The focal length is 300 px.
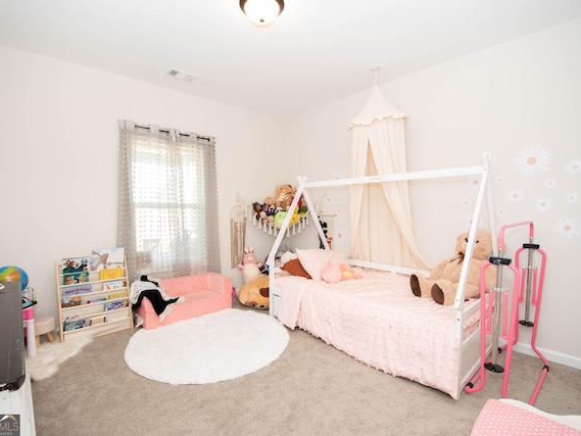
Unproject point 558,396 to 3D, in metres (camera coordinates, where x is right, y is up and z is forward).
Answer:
(1.75, -1.17, 2.03)

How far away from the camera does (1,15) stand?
2127mm

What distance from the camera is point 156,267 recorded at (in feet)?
11.1

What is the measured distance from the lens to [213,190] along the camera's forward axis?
12.4 feet

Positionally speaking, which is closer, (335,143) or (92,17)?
(92,17)

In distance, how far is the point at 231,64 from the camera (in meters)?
2.91

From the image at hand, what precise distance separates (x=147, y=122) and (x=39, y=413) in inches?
108

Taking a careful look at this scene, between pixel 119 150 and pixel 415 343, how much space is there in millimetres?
3256

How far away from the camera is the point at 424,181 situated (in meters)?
3.20

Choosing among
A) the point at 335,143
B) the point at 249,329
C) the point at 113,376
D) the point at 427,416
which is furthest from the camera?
the point at 335,143

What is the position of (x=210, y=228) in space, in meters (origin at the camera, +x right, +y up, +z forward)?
(-1.01, -0.13, 3.78)

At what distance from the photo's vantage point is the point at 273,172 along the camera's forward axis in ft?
15.0

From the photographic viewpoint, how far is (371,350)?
2.34 m

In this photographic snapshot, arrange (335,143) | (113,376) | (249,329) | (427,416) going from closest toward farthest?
(427,416) < (113,376) < (249,329) < (335,143)

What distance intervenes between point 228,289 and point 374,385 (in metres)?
1.93

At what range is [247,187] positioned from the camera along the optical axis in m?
4.25

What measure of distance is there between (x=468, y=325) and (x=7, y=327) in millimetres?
2529

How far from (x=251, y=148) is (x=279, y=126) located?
67 centimetres

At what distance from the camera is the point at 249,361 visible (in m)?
2.34

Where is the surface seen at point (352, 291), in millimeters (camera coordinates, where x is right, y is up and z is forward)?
(561, -665, 2751)

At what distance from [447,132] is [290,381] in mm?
2682

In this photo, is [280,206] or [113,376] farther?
[280,206]
